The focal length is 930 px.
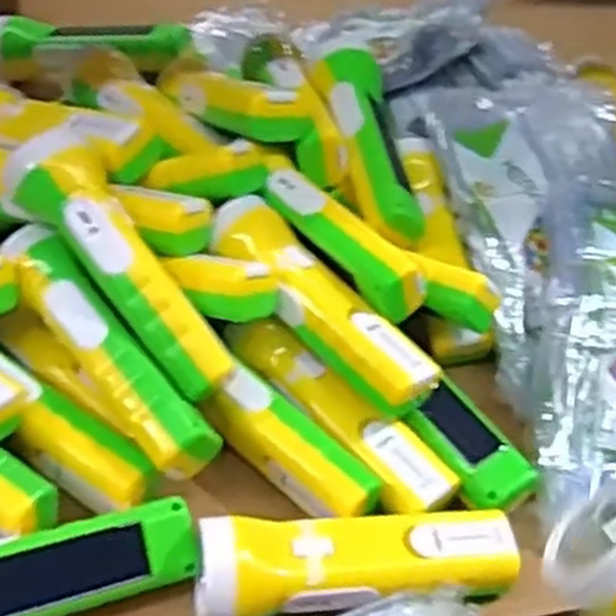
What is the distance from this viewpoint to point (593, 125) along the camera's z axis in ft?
2.303

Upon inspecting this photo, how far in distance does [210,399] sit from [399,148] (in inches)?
9.96

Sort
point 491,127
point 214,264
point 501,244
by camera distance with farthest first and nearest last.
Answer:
1. point 491,127
2. point 501,244
3. point 214,264

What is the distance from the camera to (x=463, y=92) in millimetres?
714

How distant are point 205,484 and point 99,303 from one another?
11.7 centimetres

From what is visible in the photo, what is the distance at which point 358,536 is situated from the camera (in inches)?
18.80

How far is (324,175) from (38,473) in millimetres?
266

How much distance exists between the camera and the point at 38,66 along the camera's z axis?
80.9 cm

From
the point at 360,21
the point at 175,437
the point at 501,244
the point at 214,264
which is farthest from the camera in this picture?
the point at 360,21

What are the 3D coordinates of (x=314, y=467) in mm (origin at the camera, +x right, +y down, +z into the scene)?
(4, 87, 505)

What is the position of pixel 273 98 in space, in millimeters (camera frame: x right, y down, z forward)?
(-22, -135, 593)

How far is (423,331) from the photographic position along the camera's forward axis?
61.4cm

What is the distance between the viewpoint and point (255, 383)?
0.534 metres

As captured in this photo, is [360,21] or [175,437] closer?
[175,437]

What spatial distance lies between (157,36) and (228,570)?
48.5cm

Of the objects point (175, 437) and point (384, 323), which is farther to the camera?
point (384, 323)

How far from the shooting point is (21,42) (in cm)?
79.5

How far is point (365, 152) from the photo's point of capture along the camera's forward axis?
0.623m

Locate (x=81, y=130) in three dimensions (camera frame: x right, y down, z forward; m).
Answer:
(-0.134, -0.106, 0.559)

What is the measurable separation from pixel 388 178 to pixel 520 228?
103 mm

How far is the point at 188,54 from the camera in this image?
77.9 cm

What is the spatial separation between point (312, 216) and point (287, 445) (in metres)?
0.154

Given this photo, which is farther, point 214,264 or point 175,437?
point 214,264
